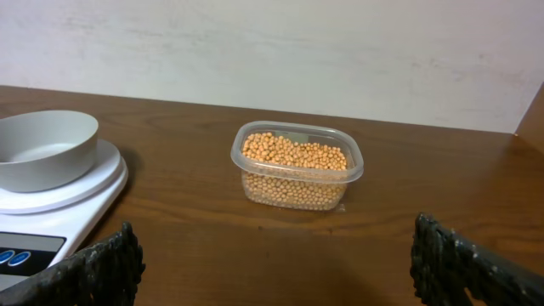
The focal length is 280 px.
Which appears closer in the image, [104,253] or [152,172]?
[104,253]

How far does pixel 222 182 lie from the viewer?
38.7cm

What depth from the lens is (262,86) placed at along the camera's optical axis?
0.594 meters

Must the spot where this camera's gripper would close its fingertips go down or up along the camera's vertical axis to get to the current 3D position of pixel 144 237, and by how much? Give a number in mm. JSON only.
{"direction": "down", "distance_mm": 58}

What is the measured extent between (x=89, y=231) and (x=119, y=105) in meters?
0.367

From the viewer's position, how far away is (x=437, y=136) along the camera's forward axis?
0.582 m

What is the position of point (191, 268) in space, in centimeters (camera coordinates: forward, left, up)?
(27.0, 7.6, -11.5)

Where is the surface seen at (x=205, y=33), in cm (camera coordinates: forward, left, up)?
(54.2, 12.6, 23.3)

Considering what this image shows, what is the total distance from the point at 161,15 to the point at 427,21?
0.514 m

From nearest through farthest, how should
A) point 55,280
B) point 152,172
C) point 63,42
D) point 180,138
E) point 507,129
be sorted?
point 55,280
point 152,172
point 180,138
point 63,42
point 507,129

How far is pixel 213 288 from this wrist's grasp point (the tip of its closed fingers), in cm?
19.1

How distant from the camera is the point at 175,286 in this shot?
0.252m

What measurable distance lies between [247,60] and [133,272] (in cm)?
52.8

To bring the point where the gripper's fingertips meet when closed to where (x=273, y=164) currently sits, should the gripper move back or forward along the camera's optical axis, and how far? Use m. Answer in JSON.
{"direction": "forward", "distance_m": 0.209}

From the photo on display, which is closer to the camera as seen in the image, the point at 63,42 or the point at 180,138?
the point at 180,138

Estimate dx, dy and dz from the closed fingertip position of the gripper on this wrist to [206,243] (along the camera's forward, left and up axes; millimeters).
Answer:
(201, 68, -64)

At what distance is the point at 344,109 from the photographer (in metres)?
0.621

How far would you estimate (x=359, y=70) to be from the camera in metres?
0.576

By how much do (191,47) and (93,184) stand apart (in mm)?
353

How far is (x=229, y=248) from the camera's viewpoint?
0.963ft

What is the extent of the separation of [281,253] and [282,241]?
1.6 cm

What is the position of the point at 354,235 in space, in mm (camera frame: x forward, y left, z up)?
(323, -101, -99)

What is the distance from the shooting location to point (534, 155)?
1.792ft

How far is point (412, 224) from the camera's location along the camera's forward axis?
0.347 metres

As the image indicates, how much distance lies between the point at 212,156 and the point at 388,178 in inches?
10.95

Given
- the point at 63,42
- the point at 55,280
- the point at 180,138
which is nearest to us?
the point at 55,280

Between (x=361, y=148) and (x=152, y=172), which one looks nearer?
(x=152, y=172)
